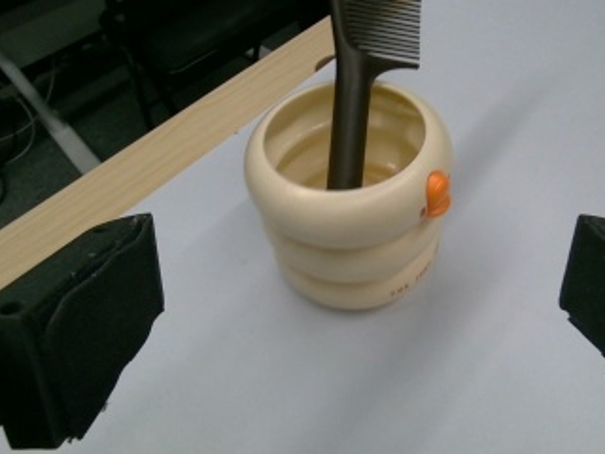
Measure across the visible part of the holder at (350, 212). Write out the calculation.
Real size ≈ 9.1 cm
Opposite edges: (252, 196), (450, 196)
Size in the image = 450 − 252 = 198 px
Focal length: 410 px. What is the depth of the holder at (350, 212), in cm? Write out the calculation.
Depth = focal length × real size / size in the image = 410 × 9.1 / 198 = 18.8 cm
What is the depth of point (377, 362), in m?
0.226
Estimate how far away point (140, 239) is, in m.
0.085
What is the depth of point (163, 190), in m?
0.327
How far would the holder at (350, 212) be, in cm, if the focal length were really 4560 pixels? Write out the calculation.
Depth = focal length × real size / size in the image = 4560 × 9.1 / 198 = 209.6 cm
